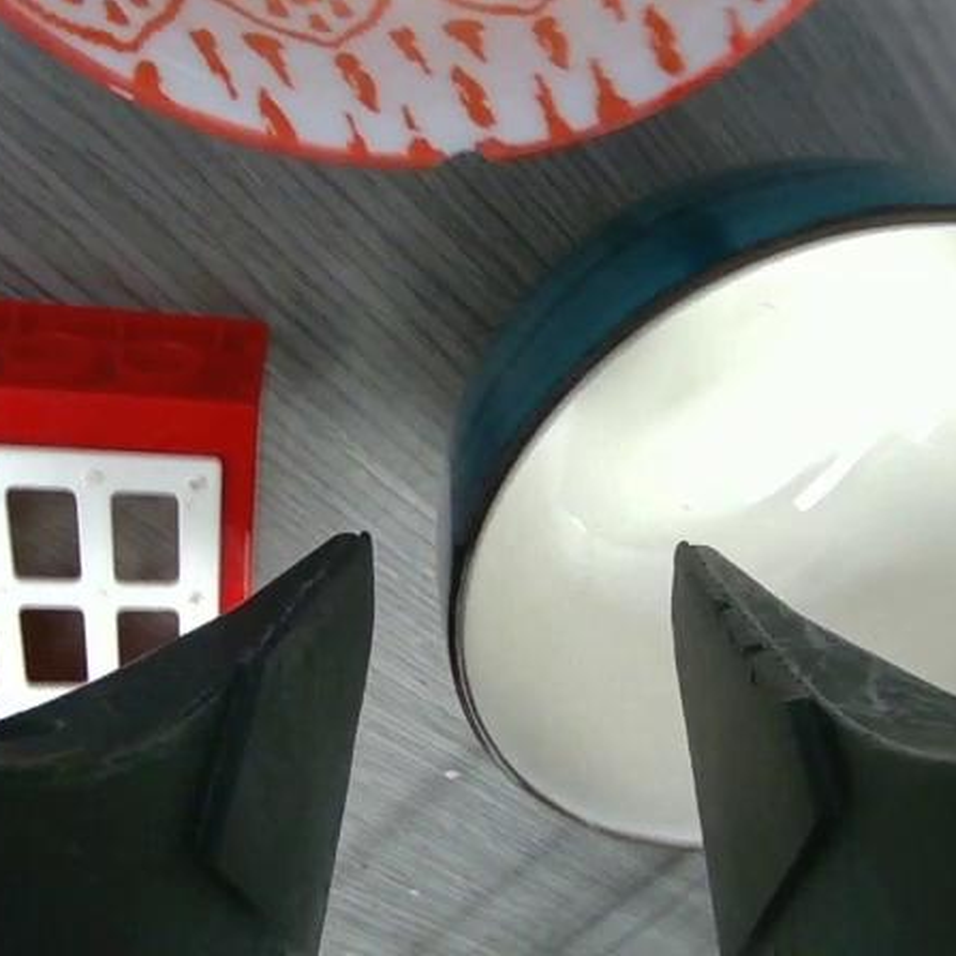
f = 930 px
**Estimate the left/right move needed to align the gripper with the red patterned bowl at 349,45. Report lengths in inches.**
Left by 0.7 in.

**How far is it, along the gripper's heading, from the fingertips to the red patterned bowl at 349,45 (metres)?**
Approximately 0.021 m.

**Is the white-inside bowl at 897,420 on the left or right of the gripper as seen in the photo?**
Right.

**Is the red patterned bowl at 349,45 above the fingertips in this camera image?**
Yes.

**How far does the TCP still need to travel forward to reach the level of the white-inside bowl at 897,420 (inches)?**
Approximately 1.1 in.

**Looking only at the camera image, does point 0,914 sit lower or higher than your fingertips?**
Lower.

